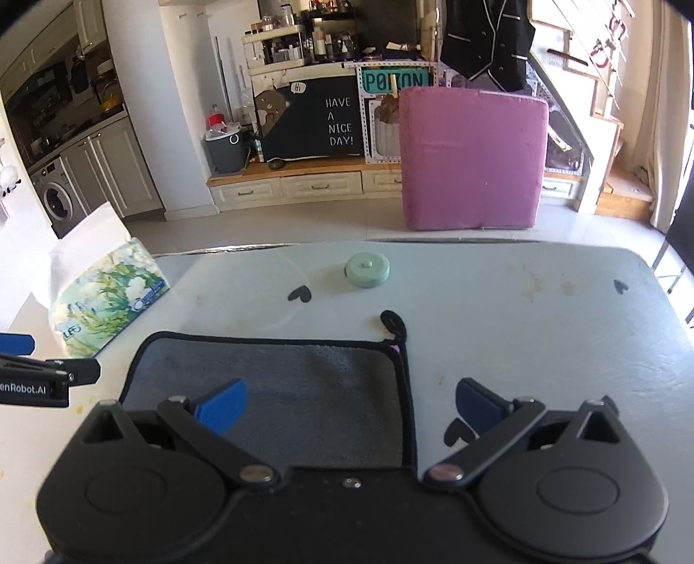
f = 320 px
Find the depth of the point at (117, 276).
Roughly 0.32 m.
Find the depth of the point at (518, 232).
Roughly 1.61 m.
Find the depth of the point at (338, 325).
Roughly 0.33 m.
